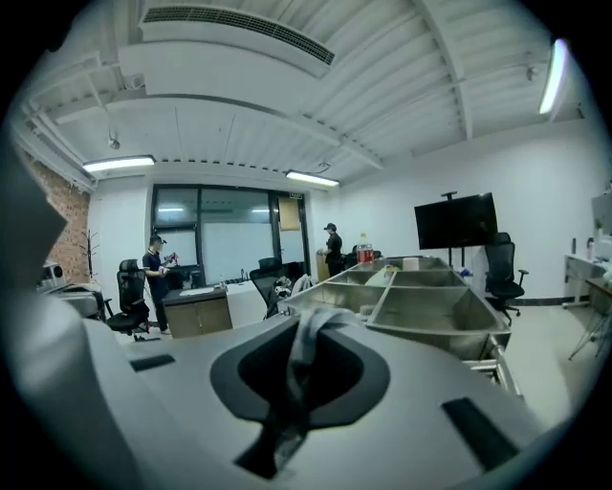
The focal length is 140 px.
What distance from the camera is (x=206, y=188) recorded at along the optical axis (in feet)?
8.602

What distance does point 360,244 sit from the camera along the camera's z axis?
2.279 feet

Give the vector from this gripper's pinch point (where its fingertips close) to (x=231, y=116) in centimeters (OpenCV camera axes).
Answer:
(-92.3, -167.6, 125.9)

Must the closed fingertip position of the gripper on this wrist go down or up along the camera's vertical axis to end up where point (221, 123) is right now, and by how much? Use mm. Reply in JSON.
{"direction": "up", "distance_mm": 1661}

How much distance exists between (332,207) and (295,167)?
142.3cm

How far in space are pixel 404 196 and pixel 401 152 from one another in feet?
3.094

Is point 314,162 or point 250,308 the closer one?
point 250,308

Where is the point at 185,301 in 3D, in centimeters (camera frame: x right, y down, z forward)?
(-136.9, 66.9, 130.1)

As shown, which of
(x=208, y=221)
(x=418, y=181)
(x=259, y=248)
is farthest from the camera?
(x=259, y=248)

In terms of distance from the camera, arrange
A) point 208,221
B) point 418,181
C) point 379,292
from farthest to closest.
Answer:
1. point 208,221
2. point 418,181
3. point 379,292

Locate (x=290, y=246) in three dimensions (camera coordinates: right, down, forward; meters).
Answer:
(-0.370, 0.076, 3.616)

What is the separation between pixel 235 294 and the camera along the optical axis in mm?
2080

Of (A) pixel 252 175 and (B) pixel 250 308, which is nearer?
(B) pixel 250 308

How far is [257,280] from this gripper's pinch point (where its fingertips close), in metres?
1.561

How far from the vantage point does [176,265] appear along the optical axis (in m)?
2.200

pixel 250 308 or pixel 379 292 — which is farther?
pixel 250 308

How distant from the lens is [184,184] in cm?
236.6

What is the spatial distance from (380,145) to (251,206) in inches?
115.81

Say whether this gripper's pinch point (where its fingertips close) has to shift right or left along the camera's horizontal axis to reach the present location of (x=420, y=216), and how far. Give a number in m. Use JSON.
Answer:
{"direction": "right", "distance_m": 1.834}

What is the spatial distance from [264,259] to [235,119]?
6.166ft

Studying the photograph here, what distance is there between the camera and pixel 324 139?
5.981 feet

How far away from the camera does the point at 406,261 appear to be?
65.4 centimetres

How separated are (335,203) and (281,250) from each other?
6.192ft

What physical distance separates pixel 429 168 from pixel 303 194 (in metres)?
2.959

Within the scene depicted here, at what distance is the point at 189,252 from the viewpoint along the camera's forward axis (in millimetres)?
2399

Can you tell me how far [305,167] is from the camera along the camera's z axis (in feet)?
9.713

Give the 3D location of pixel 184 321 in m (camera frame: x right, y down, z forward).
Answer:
(-1.412, 0.909, 1.271)
